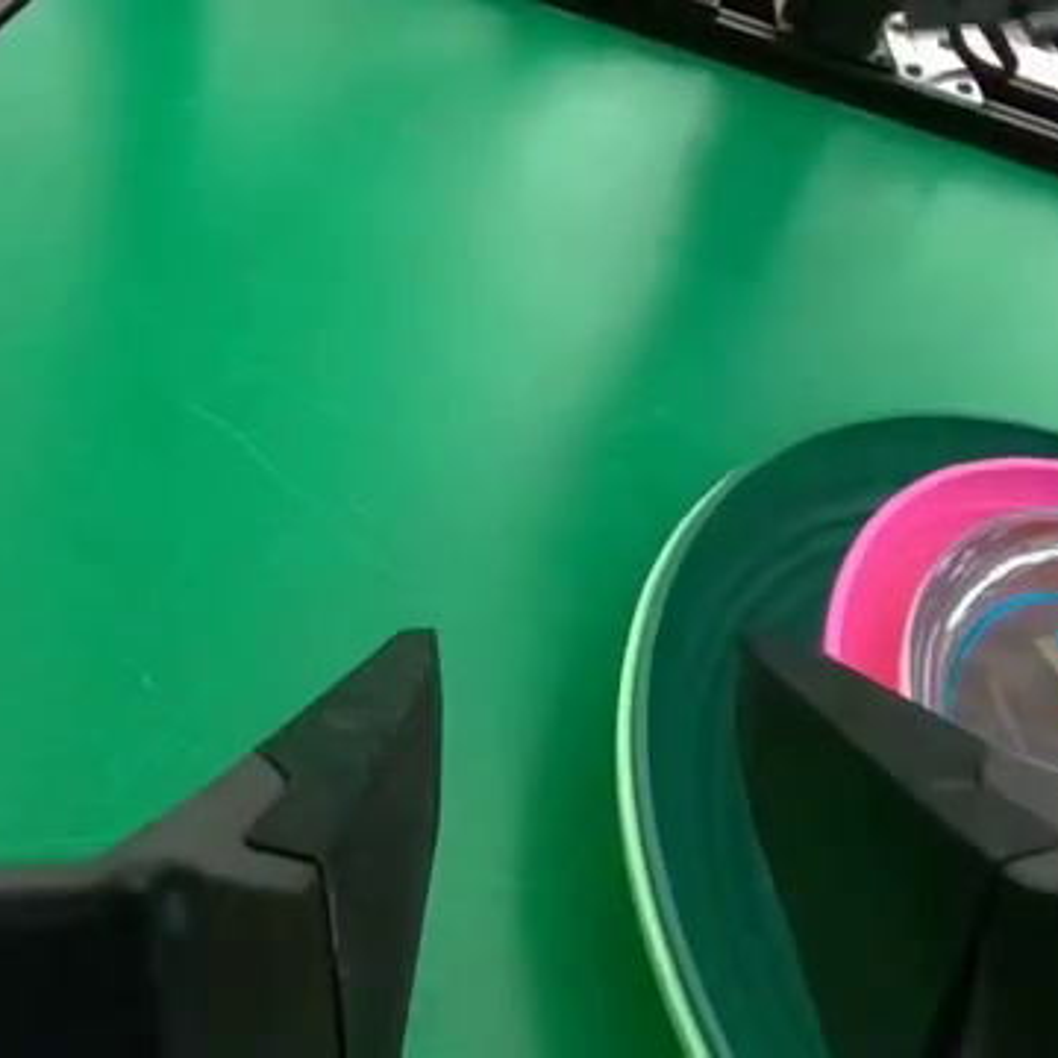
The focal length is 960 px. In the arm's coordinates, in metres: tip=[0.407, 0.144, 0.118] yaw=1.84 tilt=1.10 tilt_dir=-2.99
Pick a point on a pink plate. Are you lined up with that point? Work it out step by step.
Pink plate: pixel (983, 489)
Where the gripper would land, going straight down: (418, 987)
Offset right in the image ≈ 0.133 m
Offset up in the image ≈ 0.114 m
Image right, in the arm's axes = (cos(yaw), sin(yaw)) = (cos(1.84), sin(1.84)) = (-0.266, 0.964)
Image up, in the arm's axes = (-sin(yaw), cos(yaw)) = (-0.964, -0.266)
Move = offset right × image right + offset up × image up = 0.133 × (-0.266, 0.964) + 0.114 × (-0.964, -0.266) = (-0.145, 0.098) m
Target = tip + move = (0.407, 0.144) + (-0.145, 0.098) = (0.262, 0.242) m
Distance to move = √((-0.145)² + 0.098²) = 0.175 m
Lined up (within 0.02 m)? 0.175 ≥ 0.02, so no
